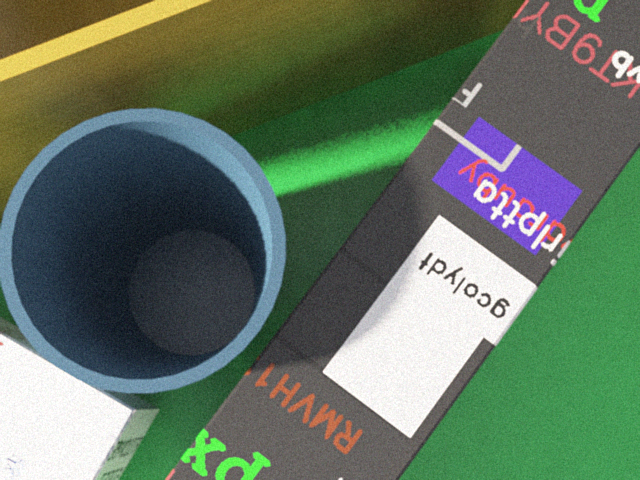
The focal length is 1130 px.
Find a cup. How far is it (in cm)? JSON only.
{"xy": [141, 250], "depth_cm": 35.4}
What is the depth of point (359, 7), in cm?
29.3
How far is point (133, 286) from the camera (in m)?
0.36
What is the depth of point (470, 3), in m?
0.33
